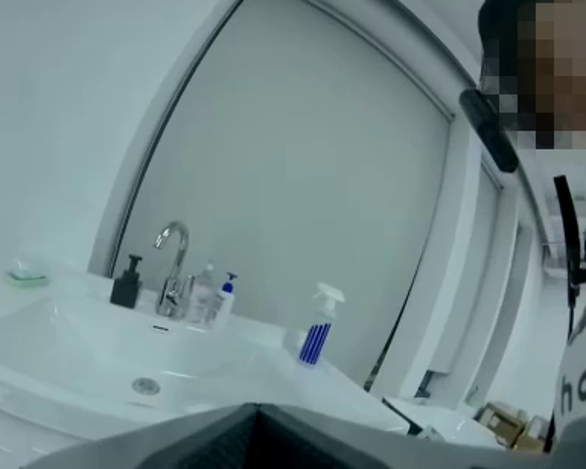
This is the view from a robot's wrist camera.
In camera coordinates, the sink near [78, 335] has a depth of 14.8 inches.
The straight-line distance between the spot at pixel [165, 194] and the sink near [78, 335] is 22.1 inches.
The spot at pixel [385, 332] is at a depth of 50.4 inches.
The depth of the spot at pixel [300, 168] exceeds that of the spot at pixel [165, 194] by 9.6 inches.
